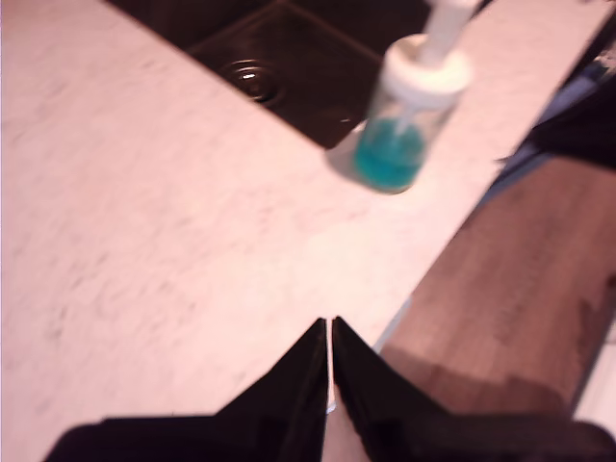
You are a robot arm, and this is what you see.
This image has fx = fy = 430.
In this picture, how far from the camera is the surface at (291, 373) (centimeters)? 9.5 centimeters
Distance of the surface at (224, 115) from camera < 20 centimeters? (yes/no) no
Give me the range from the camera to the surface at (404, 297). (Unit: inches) 13.0 inches
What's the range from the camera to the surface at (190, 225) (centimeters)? 33.2 centimeters
